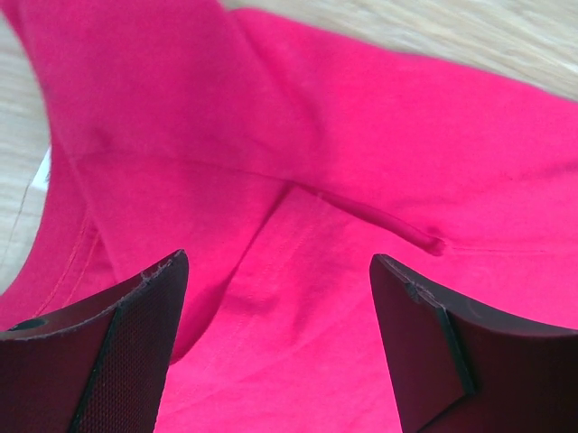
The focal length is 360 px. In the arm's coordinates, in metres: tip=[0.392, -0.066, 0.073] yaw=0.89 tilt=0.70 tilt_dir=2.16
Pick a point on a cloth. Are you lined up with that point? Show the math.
Cloth: pixel (264, 143)
Going straight down, the gripper lands at: (259, 230)
Offset right in the picture ≈ 0.002 m
Offset up in the picture ≈ 0.048 m
Picture right, in the arm's axes = (cos(yaw), sin(yaw)) = (cos(0.89), sin(0.89)) = (0.629, 0.777)
Picture up, in the arm's axes = (-sin(yaw), cos(yaw)) = (-0.777, 0.629)
Move = offset right * picture right + offset up * picture up = 0.002 * (0.629, 0.777) + 0.048 * (-0.777, 0.629) = (-0.036, 0.032) m
Target = tip + move = (0.392, -0.066) + (-0.036, 0.032) = (0.356, -0.034) m
Distance to move = sqrt((-0.036)^2 + 0.032^2) = 0.048 m
Lined up (within 0.02 m)? 0.048 >= 0.02, so no
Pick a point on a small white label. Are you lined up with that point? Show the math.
Small white label: pixel (41, 180)
Going straight down, the gripper lands at: (259, 230)
Offset right in the picture ≈ -0.107 m
Offset up in the picture ≈ 0.030 m
Picture right, in the arm's axes = (cos(yaw), sin(yaw)) = (cos(0.89), sin(0.89)) = (0.629, 0.777)
Picture up, in the arm's axes = (-sin(yaw), cos(yaw)) = (-0.777, 0.629)
Move = offset right * picture right + offset up * picture up = -0.107 * (0.629, 0.777) + 0.030 * (-0.777, 0.629) = (-0.091, -0.064) m
Target = tip + move = (0.392, -0.066) + (-0.091, -0.064) = (0.301, -0.130) m
Distance to move = sqrt((-0.091)^2 + (-0.064)^2) = 0.111 m
Lined up (within 0.02 m)? 0.111 >= 0.02, so no
